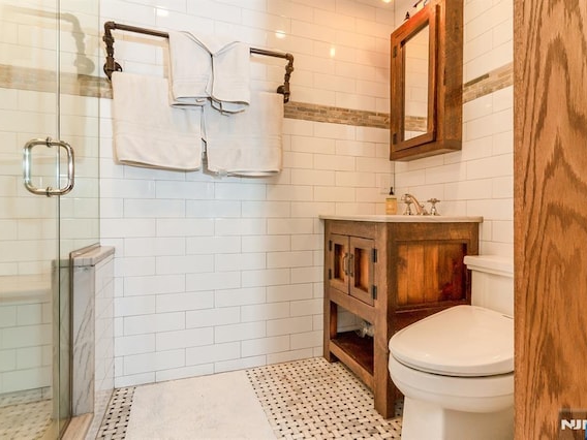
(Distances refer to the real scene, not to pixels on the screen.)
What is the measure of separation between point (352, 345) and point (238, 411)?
0.77 meters

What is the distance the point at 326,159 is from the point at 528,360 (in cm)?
174

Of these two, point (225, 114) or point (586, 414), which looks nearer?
point (586, 414)

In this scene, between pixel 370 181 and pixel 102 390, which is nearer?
pixel 102 390

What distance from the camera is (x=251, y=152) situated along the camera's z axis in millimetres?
1828

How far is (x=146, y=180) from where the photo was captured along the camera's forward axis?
1.76 m

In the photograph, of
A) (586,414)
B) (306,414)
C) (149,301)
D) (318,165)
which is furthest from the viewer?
(318,165)

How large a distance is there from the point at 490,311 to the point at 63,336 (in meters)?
1.76

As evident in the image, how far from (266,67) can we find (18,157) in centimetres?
135

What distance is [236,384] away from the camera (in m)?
1.76

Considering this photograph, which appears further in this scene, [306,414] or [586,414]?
[306,414]

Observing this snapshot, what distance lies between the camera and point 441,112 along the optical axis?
1.74 m

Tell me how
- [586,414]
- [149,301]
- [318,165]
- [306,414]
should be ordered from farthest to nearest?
[318,165], [149,301], [306,414], [586,414]

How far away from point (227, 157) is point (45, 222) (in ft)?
2.88

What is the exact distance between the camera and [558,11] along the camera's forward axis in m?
0.43

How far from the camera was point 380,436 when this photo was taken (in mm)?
1352

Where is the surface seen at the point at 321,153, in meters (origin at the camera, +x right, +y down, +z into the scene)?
(0.18, -0.43, 2.09)

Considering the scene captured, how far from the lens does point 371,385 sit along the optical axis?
1.57m

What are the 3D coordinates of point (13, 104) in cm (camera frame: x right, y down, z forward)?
(-97, -40, 113)

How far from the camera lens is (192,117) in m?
1.75

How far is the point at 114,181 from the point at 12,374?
939 millimetres

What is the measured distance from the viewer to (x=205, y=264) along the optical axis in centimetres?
187

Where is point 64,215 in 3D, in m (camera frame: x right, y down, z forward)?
(-0.97, -0.02, 1.38)
